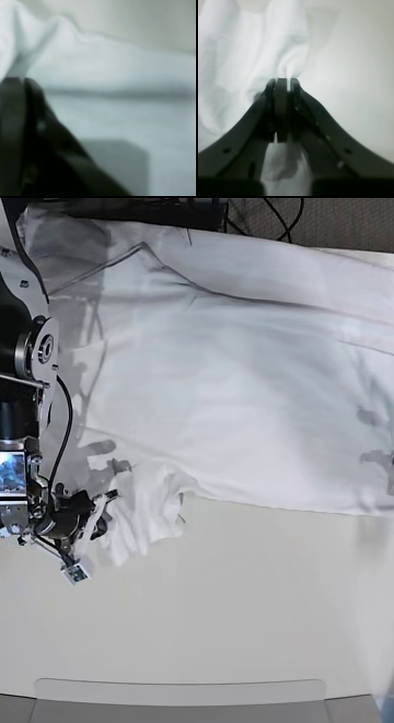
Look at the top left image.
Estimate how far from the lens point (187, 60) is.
about 15.4 centimeters
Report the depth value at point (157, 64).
about 14.8 centimeters
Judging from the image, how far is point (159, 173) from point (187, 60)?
about 5.3 centimeters
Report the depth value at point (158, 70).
about 14.8 centimeters
